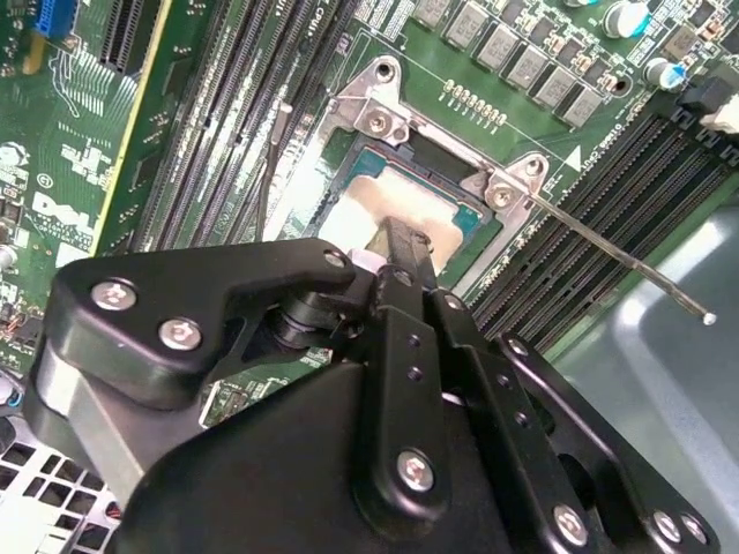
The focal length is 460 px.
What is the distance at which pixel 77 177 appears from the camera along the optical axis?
154mm

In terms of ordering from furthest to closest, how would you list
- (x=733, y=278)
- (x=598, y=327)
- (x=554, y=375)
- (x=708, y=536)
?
(x=598, y=327) → (x=733, y=278) → (x=554, y=375) → (x=708, y=536)

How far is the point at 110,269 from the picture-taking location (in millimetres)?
73

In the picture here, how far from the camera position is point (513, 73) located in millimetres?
127

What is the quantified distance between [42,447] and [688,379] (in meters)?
0.301

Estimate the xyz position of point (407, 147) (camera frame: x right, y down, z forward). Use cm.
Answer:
(1.2, -4.0, 14.4)

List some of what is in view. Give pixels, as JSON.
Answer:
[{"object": "lever", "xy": [612, 251]}]

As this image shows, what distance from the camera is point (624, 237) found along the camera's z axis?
158 mm

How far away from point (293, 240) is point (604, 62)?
0.103 m

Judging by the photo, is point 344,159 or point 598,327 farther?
point 598,327

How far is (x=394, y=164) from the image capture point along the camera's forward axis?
14.4cm

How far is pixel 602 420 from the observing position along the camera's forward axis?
103 mm

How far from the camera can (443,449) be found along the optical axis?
6.8cm

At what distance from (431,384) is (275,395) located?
2.7 cm

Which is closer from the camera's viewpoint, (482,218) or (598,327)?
(482,218)

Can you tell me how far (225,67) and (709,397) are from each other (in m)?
0.171

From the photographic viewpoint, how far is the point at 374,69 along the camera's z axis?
0.436 ft

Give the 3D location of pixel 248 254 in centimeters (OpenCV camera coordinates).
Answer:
(-2.5, -0.4, 9.7)
